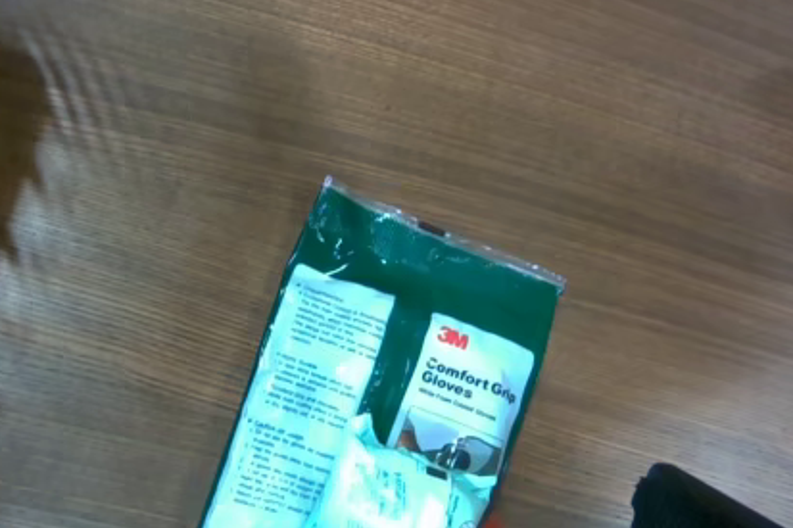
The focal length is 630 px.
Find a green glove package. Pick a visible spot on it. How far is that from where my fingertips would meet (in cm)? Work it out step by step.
Where the fingertips would meet: at (305, 504), depth ≈ 9.5 cm
Green glove package: at (409, 327), depth ≈ 30.2 cm
Forward = object depth − fingertip depth = 30.2 − 9.5 = 20.7 cm
Right of the fingertips ≈ 4.9 cm
Down from the fingertips ≈ -1.2 cm
Total distance = √(forward² + right² + down²) = √(20.7² + 4.9² + (-1.2)²) = 21.3 cm
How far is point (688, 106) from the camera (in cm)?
35.7
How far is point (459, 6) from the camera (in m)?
0.35
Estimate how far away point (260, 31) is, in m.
0.33
